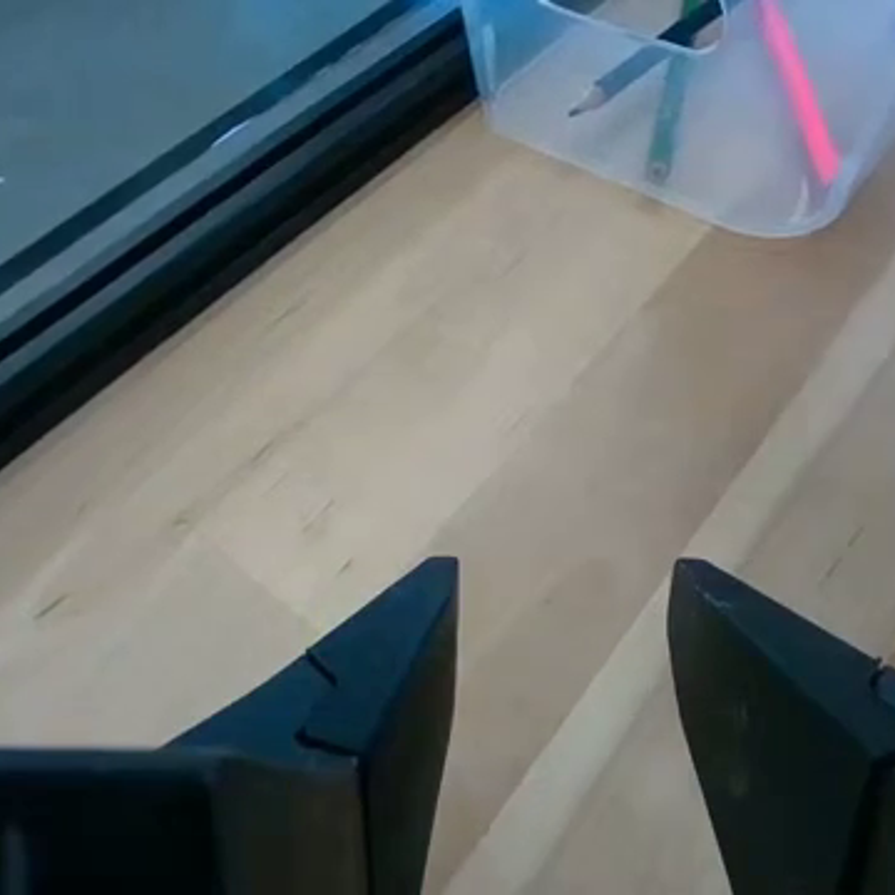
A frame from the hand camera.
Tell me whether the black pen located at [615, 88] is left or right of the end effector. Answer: Right
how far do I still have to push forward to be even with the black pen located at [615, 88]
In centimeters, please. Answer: 15.5 centimeters
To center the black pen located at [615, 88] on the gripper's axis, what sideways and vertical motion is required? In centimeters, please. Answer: Right 2.3 centimeters / up 7.6 centimeters
